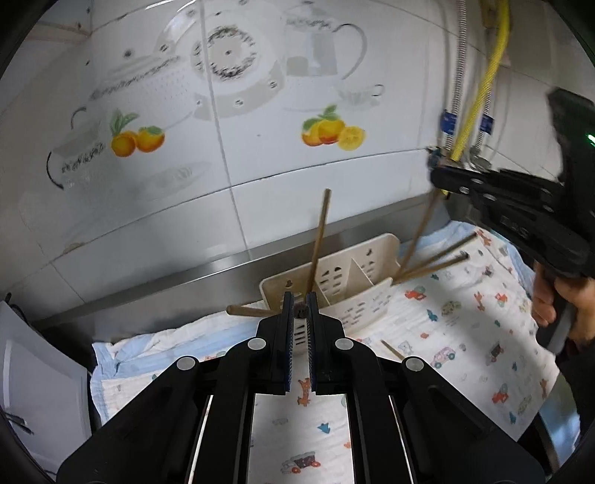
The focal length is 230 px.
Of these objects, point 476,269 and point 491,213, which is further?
point 476,269

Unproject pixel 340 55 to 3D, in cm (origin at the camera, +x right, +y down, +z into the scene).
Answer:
(4.9, -22.9, 21.3)

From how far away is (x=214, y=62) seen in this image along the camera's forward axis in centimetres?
17.2

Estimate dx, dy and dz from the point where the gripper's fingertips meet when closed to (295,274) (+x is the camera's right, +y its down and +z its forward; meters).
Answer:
(-0.005, 0.007, 0.151)

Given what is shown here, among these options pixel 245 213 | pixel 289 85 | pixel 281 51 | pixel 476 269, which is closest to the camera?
pixel 281 51

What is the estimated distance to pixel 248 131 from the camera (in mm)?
241

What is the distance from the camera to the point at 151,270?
29.6 centimetres

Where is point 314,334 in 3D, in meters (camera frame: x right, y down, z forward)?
(0.006, 0.038, 0.088)

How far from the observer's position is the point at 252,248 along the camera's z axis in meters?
0.35

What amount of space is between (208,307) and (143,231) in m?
0.17

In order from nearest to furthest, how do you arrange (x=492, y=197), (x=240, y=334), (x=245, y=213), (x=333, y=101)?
(x=492, y=197) < (x=333, y=101) < (x=245, y=213) < (x=240, y=334)

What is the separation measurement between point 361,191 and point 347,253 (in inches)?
5.15

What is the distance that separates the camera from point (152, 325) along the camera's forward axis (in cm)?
32.5

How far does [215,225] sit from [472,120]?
0.51 metres

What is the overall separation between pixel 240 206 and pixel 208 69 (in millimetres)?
182

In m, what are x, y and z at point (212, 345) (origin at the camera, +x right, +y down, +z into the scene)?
(-0.147, 0.176, 0.339)

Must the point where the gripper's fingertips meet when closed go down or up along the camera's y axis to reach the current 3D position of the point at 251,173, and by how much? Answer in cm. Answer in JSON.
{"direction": "up", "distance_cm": 11.9}

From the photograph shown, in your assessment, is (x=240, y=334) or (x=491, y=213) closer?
(x=491, y=213)

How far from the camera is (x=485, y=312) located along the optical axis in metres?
0.34

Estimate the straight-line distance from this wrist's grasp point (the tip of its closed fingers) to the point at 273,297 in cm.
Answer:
16.1

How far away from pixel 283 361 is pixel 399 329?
0.34 metres

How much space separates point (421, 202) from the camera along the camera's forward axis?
1.406 ft

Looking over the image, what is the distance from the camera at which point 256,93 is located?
0.701 ft

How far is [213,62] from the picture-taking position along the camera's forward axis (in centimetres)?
17.1

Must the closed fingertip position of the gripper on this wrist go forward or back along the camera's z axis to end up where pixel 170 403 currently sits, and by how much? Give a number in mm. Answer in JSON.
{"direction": "back", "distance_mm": 84}

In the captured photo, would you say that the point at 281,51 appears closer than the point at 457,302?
Yes
